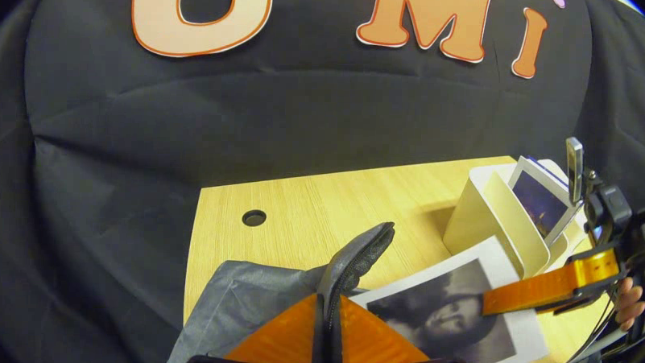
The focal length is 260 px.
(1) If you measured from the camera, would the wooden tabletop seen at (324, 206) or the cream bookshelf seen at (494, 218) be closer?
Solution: the cream bookshelf
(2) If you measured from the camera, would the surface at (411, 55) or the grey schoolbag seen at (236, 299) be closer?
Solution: the grey schoolbag seen at (236, 299)
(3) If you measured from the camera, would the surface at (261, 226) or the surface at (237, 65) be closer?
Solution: the surface at (237, 65)
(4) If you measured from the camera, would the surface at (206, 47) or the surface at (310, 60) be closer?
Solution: the surface at (206, 47)
